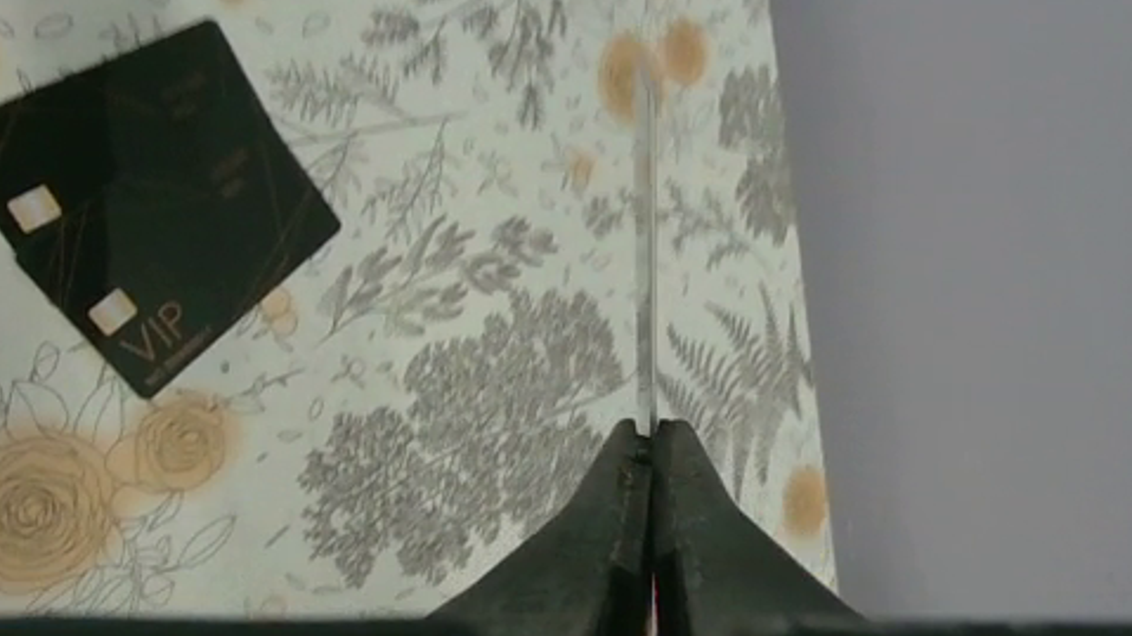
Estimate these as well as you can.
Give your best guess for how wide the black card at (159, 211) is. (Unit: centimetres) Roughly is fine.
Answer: I'd put it at 8 centimetres.
